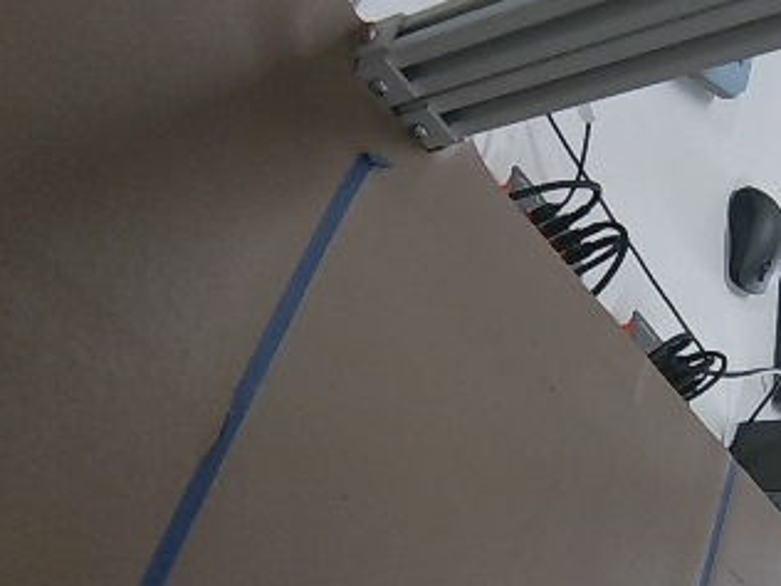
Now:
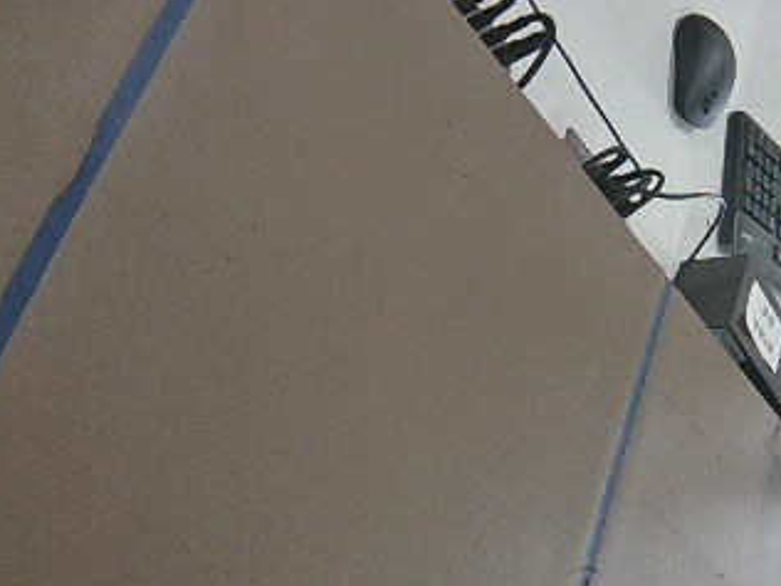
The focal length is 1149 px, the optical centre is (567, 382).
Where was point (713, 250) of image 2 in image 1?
[770, 413]
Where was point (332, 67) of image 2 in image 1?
[433, 306]
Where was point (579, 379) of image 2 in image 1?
[652, 567]
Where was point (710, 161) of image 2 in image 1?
[765, 325]
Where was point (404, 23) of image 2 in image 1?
[495, 255]
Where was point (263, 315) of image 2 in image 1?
[372, 544]
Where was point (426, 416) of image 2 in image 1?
out of view
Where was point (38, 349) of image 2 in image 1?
out of view
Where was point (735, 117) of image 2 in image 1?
out of view
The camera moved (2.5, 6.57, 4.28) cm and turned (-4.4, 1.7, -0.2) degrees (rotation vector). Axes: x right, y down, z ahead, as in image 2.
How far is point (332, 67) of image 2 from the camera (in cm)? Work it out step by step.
Same point in image 1: (433, 306)
Lens distortion: small
Without the rotation = (433, 306) rotated by (4.4, -1.7, 0.2) degrees = (397, 216)
Disparity in y = 216 - 67 = 149 px
Pixels from centre = 216 - 382 = -166 px
Depth = (focal length * move down - pixels from centre * move ahead) / disparity = (1149 * 6.57 - (-166) * 4.28) / 149 = (7548.93 - (-710.48)) / 149 = 8259.41 / 149 = 55.4 cm
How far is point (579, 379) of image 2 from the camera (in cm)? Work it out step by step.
Same point in image 1: (652, 567)
Lens distortion: small
Without the rotation = (652, 567) rotated by (4.4, -1.7, 0.2) degrees = (617, 477)
Disparity in y = 477 - 379 = 98 px
Pixels from centre = 477 - 382 = 95 px
Depth = (focal length * move down - pixels from centre * move ahead) / disparity = (1149 * 6.57 - 95 * 4.28) / 98 = (7548.93 - 406.6) / 98 = 7142.33 / 98 = 72.9 cm
